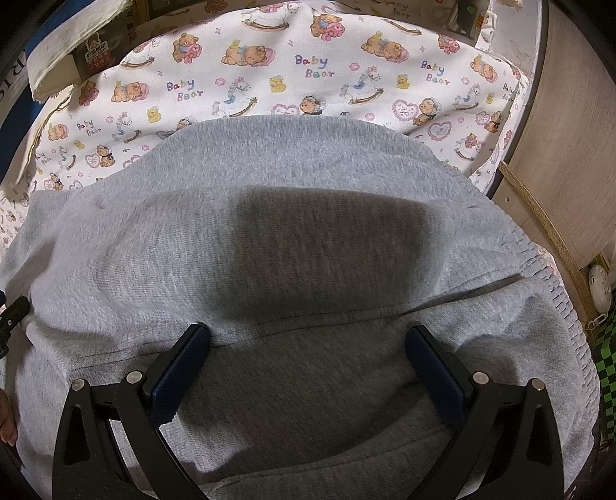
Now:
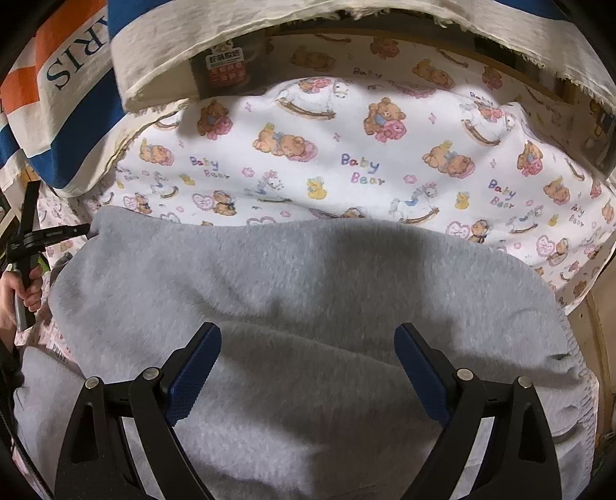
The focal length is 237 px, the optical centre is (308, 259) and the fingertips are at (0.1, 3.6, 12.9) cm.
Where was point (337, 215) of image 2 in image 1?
[174, 130]
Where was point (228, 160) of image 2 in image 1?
[97, 116]
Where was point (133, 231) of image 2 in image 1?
[50, 204]
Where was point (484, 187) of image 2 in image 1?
[292, 66]
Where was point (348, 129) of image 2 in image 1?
[164, 64]
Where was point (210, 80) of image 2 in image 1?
[89, 69]
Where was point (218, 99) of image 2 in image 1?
[91, 78]
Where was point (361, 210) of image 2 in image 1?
[189, 119]
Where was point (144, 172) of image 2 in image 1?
[53, 150]
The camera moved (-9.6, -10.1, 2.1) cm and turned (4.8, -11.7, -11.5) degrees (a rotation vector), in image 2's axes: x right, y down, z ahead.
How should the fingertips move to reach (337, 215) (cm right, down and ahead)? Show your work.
In image 1: (174, 130)
Lens distortion: too large to triangulate
Estimated depth ≈ 20.9 cm
Right of the camera = (x - centre x) · depth / focal length = (337 - 308) · 20.9 / 237 = 2.6 cm
Down from the camera = (y - centre y) · depth / focal length = (215 - 259) · 20.9 / 237 = -3.9 cm
Offset = (right, down, depth) - fingertips = (2.6, -3.9, 20.9) - (0.1, 3.6, 12.9) = (2.5, -7.5, 8.0) cm
Between the fingers? no
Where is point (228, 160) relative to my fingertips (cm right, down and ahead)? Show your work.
In image 1: (97, 116)
Lens distortion: too large to triangulate
Estimated depth ≈ 17.8 cm
Right of the camera ≈ -6.6 cm
Down from the camera ≈ -8.2 cm
Offset = (right, down, depth) - fingertips = (-6.6, -8.2, 17.8) - (0.1, 3.6, 12.9) = (-6.7, -11.8, 4.9) cm
Between the fingers? no
